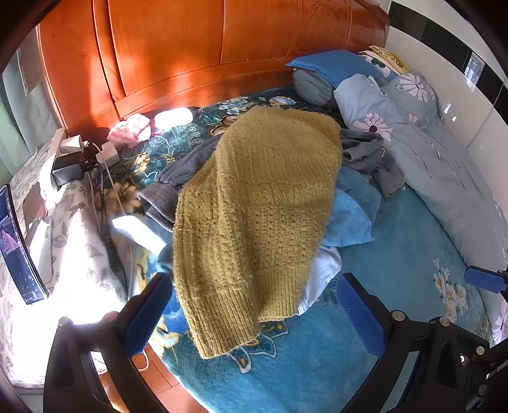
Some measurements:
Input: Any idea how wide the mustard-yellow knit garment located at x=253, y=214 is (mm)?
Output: roughly 184 mm
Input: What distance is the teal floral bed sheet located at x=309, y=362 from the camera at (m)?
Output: 0.212 m.
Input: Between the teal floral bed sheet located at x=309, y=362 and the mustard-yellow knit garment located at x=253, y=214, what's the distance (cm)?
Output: They're about 22.6 cm apart.
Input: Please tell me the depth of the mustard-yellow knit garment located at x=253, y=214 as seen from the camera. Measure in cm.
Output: Roughly 22.7 cm.
